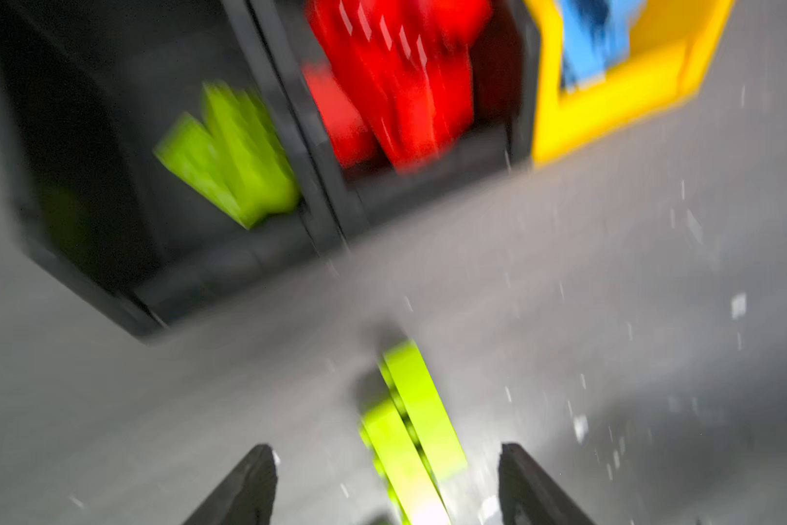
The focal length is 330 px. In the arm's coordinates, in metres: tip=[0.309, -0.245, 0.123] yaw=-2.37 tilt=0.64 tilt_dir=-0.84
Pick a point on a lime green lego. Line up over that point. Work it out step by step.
Lime green lego: pixel (405, 371)
Spot straight below the gripper: (374, 407)
Offset right in the picture: about 0.017 m
Offset up in the picture: about 0.017 m
Picture right, in the arm's axes = (cos(yaw), sin(yaw)) = (cos(-2.37), sin(-2.37)) = (-0.717, -0.697)
Picture up, in the arm's axes = (-sin(yaw), cos(yaw)) = (0.697, -0.717)
Move = offset right * picture right + offset up * picture up = 0.017 * (-0.717, -0.697) + 0.017 * (0.697, -0.717) = (0.000, -0.024) m
Goal = tip + move = (0.309, -0.245) + (0.000, -0.024) = (0.309, -0.269) m
Length of the move = sqrt(0.000^2 + (-0.024)^2) = 0.024 m
Lined up before moving (within 0.02 m)? 0.024 >= 0.02, so no
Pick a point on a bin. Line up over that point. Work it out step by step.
Bin: pixel (97, 69)
Spot straight below the gripper: (374, 407)
Offset right in the picture: about -0.179 m
Offset up in the picture: about 0.195 m
Picture right, in the arm's axes = (cos(yaw), sin(yaw)) = (cos(-2.37), sin(-2.37)) = (-0.717, -0.697)
Picture up, in the arm's axes = (-sin(yaw), cos(yaw)) = (0.697, -0.717)
Move = offset right * picture right + offset up * picture up = -0.179 * (-0.717, -0.697) + 0.195 * (0.697, -0.717) = (0.264, -0.015) m
Goal = tip + move = (0.309, -0.245) + (0.264, -0.015) = (0.573, -0.260) m
Length of the move = sqrt(0.264^2 + (-0.015)^2) = 0.264 m
Lined up before moving (within 0.02 m)? 0.264 >= 0.02, so no
